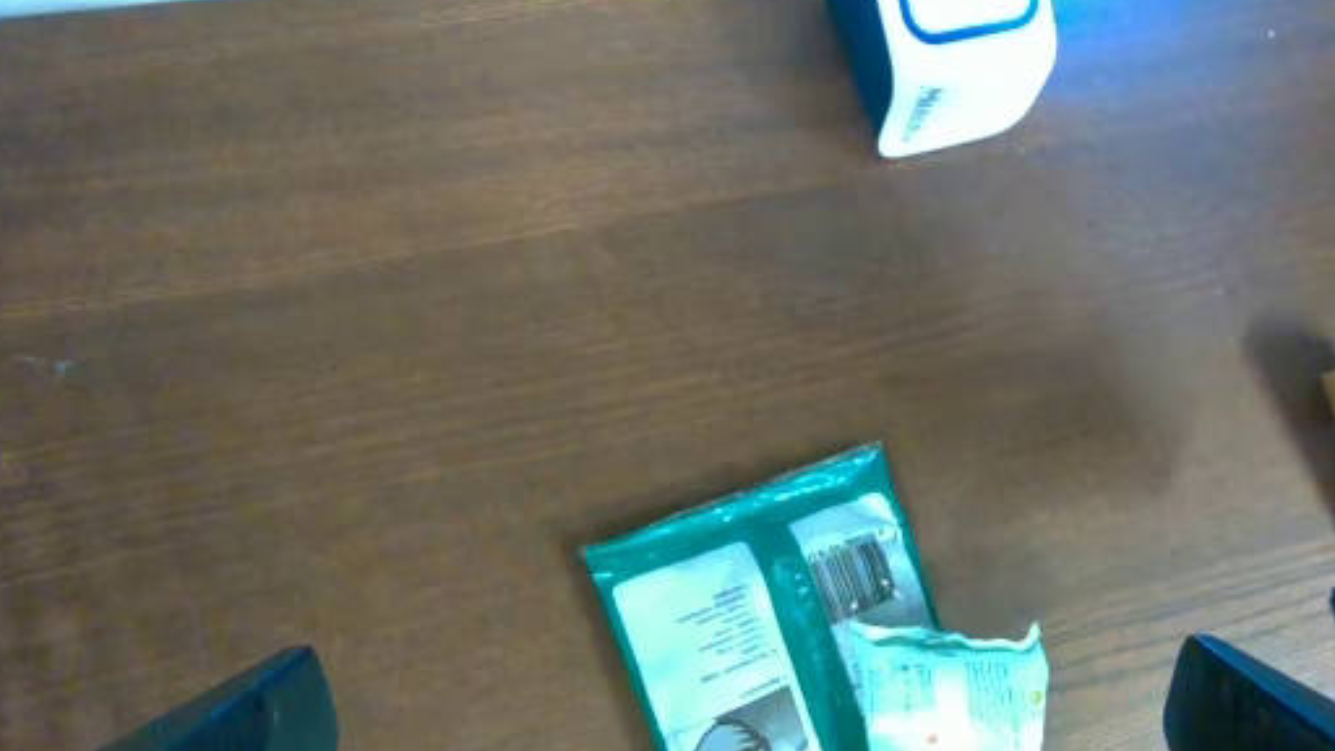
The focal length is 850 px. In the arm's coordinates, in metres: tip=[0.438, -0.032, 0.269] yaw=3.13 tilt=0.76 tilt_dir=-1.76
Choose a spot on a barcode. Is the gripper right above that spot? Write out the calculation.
Barcode: at (848, 567)
Going straight down, the gripper lands at: (648, 654)
Error right in the image ≈ 0.085 m
Error up in the image ≈ 0.036 m
Image right, in the arm's axes = (cos(yaw), sin(yaw)) = (cos(3.13), sin(3.13)) = (-1.000, 0.012)
Image up, in the arm's axes = (-sin(yaw), cos(yaw)) = (-0.012, -1.000)
Move = error right × image right + error up × image up = 0.085 × (-1.000, 0.012) + 0.036 × (-0.012, -1.000) = (-0.085, -0.035) m
Target = tip + move = (0.438, -0.032) + (-0.085, -0.035) = (0.353, -0.067) m
Length of the move = √((-0.085)² + (-0.035)²) = 0.092 m
Lined up (within 0.02 m)? 0.092 ≥ 0.02, so no
